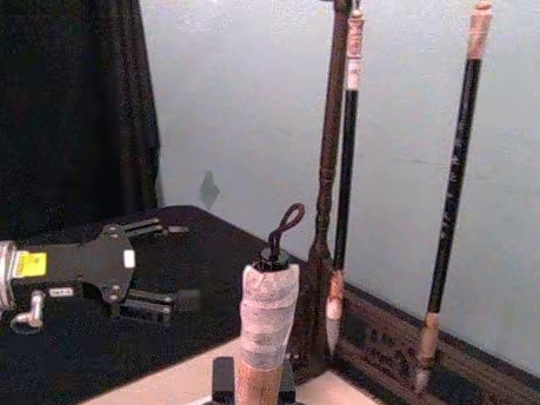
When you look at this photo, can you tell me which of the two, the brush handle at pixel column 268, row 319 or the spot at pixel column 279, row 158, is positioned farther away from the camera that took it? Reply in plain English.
Of the brush handle at pixel column 268, row 319 and the spot at pixel column 279, row 158, the one sitting further away is the spot at pixel column 279, row 158.
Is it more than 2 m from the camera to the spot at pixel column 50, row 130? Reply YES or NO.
NO
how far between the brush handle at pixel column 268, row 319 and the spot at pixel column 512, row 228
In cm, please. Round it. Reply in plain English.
Measured in 3D, the distance from the brush handle at pixel column 268, row 319 to the spot at pixel column 512, row 228 is 40 cm.
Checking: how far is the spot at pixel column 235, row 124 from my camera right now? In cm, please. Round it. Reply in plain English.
The spot at pixel column 235, row 124 lies at roughly 76 cm from the camera.
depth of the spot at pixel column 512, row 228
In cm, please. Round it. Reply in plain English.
Relative to the camera, the spot at pixel column 512, row 228 sits at a depth of 45 cm.
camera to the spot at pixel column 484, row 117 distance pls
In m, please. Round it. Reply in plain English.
Measured from the camera, the spot at pixel column 484, row 117 is 0.45 m away.
